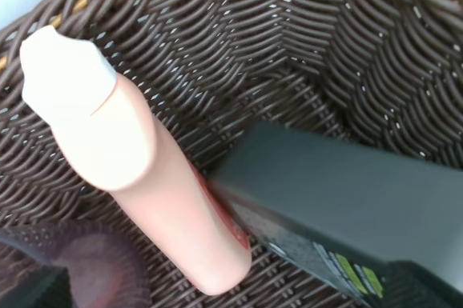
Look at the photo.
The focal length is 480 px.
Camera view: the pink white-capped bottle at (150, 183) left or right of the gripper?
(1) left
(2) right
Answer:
1
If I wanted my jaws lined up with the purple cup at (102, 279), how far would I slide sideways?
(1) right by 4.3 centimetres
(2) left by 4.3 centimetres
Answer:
2
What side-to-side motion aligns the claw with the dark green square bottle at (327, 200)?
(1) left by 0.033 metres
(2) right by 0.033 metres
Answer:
2
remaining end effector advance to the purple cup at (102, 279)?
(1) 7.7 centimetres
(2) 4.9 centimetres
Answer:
2
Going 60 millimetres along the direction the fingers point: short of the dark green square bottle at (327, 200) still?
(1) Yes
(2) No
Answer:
2
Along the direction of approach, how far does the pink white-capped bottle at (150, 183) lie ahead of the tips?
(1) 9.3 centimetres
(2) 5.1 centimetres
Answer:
2
